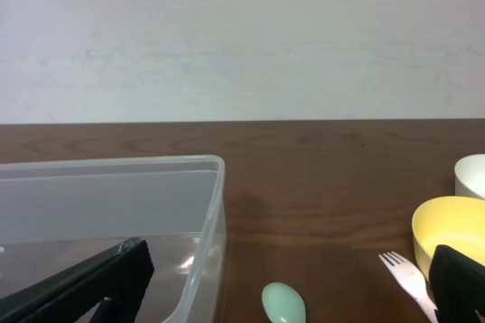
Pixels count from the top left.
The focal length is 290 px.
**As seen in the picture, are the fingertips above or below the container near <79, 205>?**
below

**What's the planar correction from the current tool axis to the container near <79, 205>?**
left: 229 mm; down: 107 mm

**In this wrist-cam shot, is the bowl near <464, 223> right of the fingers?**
yes

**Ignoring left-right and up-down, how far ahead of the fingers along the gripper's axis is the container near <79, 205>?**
195 mm

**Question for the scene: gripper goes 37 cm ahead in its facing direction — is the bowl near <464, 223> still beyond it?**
no

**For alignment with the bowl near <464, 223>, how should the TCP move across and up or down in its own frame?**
right: 193 mm; down: 124 mm

